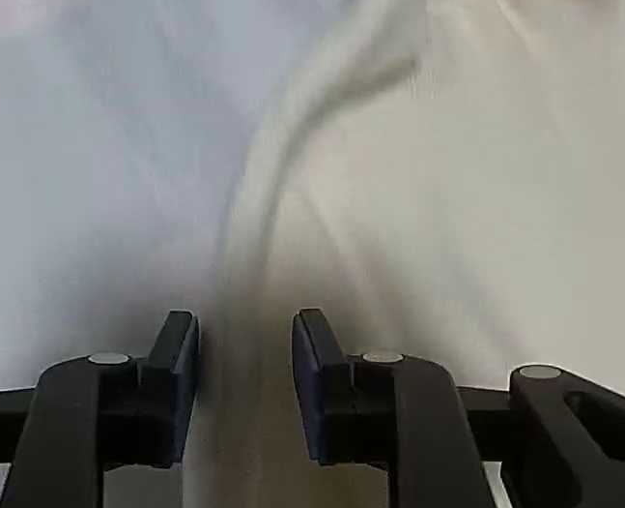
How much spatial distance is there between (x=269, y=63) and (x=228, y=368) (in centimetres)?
8.9

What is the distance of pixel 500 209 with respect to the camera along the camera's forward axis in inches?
8.12

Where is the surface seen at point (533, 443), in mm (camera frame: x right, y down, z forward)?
(28, 24, 90)

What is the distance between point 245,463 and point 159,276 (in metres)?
0.05

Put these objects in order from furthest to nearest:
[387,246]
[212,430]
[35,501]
[387,246]
[212,430]
[35,501]

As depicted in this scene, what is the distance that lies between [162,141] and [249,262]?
0.04 meters

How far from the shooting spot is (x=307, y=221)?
18.6cm

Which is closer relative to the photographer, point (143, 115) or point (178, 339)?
point (178, 339)

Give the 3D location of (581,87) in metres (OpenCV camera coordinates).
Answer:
(0.089, -0.052, 0.228)

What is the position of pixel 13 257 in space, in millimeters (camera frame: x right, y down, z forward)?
(-73, 2, 172)

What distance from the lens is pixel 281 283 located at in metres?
0.18

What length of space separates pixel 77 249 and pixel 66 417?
96mm

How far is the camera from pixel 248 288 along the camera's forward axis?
17.3cm

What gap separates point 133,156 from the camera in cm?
18.7

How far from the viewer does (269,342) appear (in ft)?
0.56

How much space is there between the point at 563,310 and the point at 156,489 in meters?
0.12

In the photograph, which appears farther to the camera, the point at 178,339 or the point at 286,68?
the point at 286,68

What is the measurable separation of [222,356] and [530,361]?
0.275ft

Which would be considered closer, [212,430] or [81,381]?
[81,381]

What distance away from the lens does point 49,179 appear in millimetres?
180

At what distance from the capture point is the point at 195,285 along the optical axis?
0.18m

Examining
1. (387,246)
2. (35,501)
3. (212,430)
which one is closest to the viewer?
(35,501)

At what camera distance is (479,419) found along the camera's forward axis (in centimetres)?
9.9
